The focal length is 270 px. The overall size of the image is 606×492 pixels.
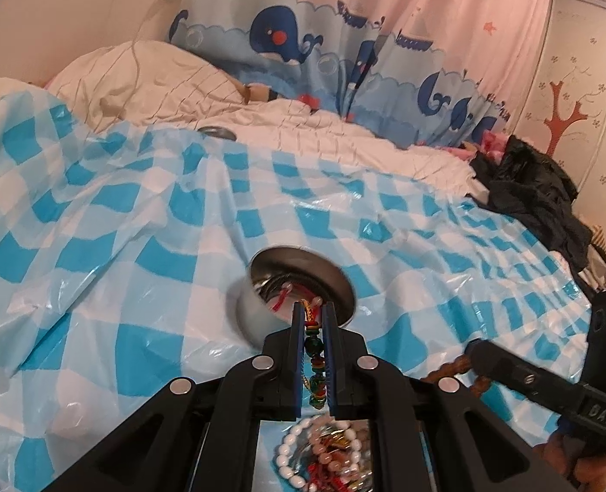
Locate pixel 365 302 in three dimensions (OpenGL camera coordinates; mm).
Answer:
(69, -62, -285)

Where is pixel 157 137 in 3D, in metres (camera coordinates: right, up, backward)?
(-0.260, 0.192, -0.395)

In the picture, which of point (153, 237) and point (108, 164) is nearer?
point (153, 237)

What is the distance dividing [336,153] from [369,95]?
0.427 metres

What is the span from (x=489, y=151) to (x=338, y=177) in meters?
1.111

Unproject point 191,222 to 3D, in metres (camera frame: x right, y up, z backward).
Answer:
(-0.134, 0.028, -0.300)

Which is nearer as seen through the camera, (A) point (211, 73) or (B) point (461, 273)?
(B) point (461, 273)

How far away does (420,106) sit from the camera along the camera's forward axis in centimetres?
89.4

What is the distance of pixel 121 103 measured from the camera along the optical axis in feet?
1.549

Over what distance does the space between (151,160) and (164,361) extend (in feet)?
1.071

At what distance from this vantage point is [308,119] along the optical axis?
0.804 m

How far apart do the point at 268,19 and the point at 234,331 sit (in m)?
0.999

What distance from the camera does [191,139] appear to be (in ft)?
1.257

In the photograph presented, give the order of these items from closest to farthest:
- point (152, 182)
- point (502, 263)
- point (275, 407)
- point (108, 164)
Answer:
point (275, 407), point (152, 182), point (108, 164), point (502, 263)

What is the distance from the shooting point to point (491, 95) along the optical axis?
3.257ft

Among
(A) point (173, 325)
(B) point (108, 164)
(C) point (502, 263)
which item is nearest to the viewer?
(A) point (173, 325)

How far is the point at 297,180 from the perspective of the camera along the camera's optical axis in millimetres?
506

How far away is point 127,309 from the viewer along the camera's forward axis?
169mm

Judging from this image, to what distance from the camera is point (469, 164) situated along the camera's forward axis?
3.312 feet

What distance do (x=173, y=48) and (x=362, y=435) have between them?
1.108 meters

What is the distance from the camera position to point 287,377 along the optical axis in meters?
0.075

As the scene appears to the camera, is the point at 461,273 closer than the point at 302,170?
Yes

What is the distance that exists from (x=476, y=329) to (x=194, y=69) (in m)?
1.027
